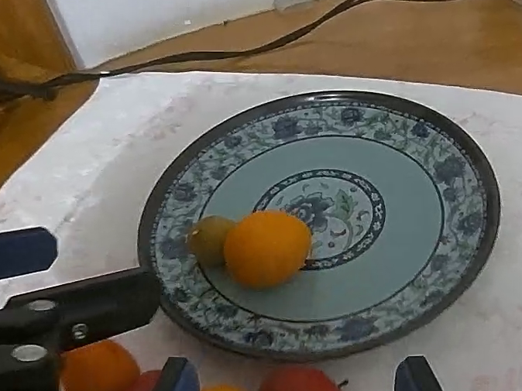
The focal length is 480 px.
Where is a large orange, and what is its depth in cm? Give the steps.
Pixel: (269, 244)
Edge pixels: (224, 249), (309, 249)
Apparent size = 309 - 224 = 85 px
Actual size ≈ 3.6 cm
Distance from the camera = focal length × actual size / apparent size = 480 × 3.6 / 85 = 20.3 cm
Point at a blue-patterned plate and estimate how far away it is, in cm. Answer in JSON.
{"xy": [395, 191], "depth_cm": 23.7}
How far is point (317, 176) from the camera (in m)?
0.254
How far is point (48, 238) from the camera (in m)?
0.181
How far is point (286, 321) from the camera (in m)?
0.197
